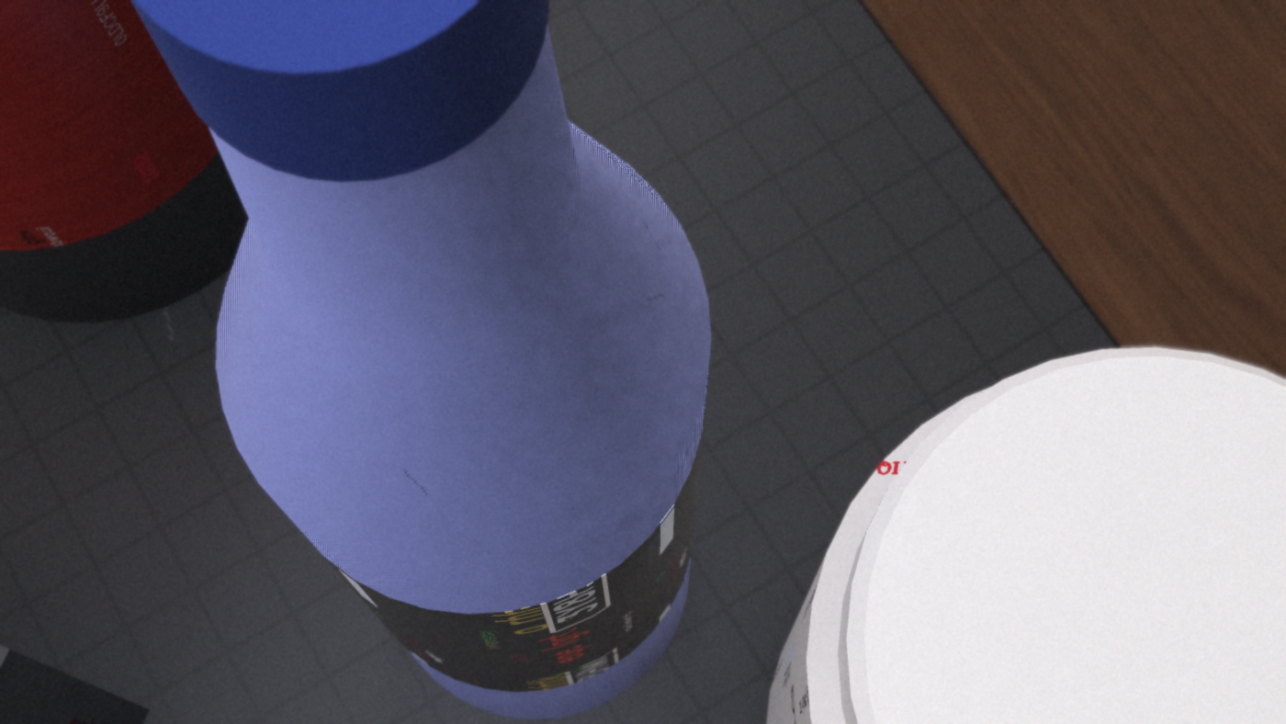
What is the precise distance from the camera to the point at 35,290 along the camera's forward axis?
0.334 m

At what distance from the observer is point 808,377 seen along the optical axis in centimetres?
34.6

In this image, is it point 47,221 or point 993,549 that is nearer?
point 993,549

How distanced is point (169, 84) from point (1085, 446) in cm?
16.8

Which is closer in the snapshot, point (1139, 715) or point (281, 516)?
point (1139, 715)

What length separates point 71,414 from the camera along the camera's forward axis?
0.345 metres

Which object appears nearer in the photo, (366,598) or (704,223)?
(366,598)

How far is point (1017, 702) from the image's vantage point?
209 mm

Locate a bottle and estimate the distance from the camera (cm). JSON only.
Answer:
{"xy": [455, 335], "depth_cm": 15.9}

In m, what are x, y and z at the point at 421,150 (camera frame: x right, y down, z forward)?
(-0.016, -0.016, 0.124)

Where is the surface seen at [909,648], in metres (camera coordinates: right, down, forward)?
(0.034, 0.036, 0.211)

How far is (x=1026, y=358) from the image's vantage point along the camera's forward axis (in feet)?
1.139

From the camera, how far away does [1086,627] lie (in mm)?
212

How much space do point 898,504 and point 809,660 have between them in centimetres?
2.8

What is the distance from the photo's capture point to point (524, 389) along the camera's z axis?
0.170 m

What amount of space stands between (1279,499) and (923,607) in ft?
0.160

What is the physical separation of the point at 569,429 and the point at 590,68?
204 mm

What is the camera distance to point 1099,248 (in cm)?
130.3
